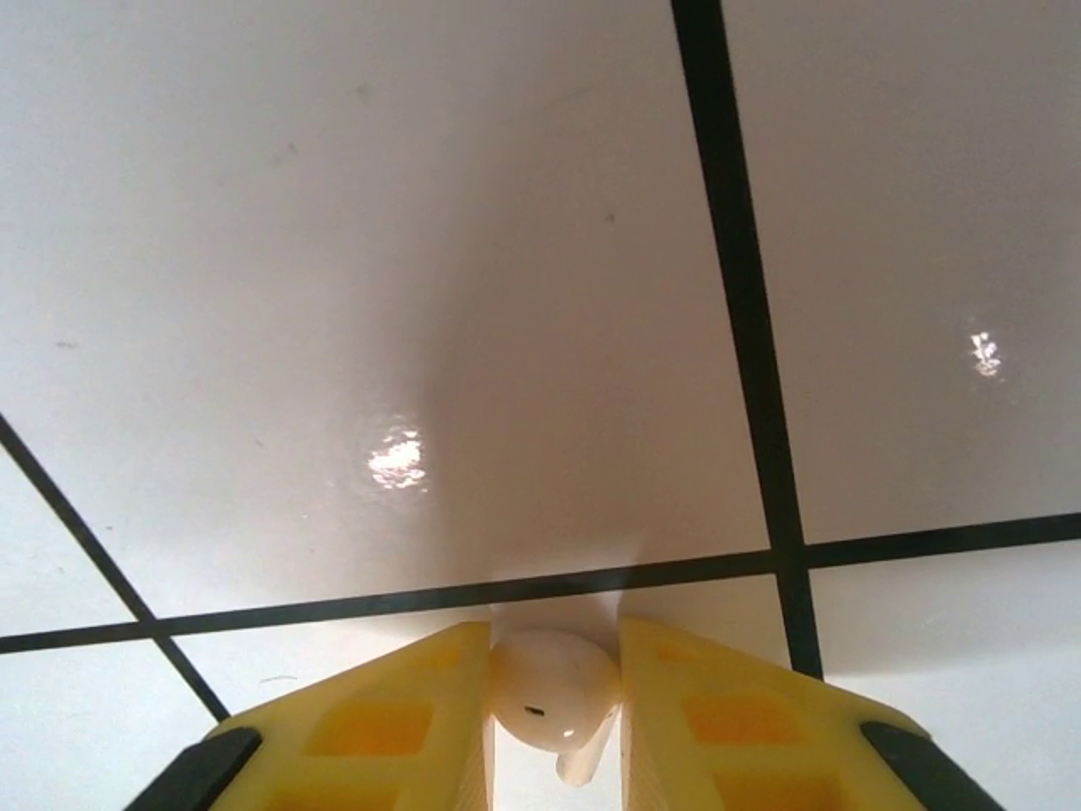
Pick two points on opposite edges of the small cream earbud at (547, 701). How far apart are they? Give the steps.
Actual size: about 1.6 cm
Opposite edges: (530, 746), (574, 631)
Size in the image = sqrt((574 - 530)^2 + (746 - 631)^2) = 123 px
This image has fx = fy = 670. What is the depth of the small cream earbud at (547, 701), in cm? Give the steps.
Depth = focal length * actual size / size in the image = 670 * 1.6 / 123 = 8.7 cm
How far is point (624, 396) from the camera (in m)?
0.07
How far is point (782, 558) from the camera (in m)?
0.08
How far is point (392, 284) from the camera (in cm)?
7.2
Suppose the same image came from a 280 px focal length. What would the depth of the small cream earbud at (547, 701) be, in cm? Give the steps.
Depth = focal length * actual size / size in the image = 280 * 1.6 / 123 = 3.6 cm
